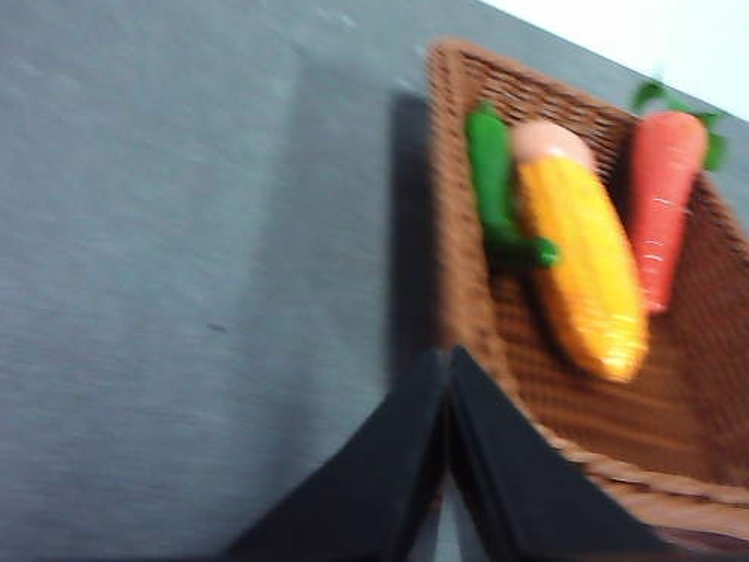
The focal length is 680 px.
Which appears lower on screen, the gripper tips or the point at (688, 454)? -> The point at (688, 454).
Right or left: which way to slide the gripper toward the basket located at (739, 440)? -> right
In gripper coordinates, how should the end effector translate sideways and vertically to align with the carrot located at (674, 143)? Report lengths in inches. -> right: 5.4 / down: 1.7
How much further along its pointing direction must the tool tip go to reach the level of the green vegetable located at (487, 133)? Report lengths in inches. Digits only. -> 10.7
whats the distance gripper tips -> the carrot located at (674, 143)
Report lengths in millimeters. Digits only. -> 330
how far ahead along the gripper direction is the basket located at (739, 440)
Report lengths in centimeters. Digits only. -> 15.1
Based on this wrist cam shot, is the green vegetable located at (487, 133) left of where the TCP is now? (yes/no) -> No.
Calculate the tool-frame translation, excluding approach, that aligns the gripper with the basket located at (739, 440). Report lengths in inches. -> right: 5.2 / down: 5.6
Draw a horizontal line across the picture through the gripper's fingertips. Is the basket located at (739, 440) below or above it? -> Below.
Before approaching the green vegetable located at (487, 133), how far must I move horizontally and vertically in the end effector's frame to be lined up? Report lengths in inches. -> right: 0.9 / down: 1.1
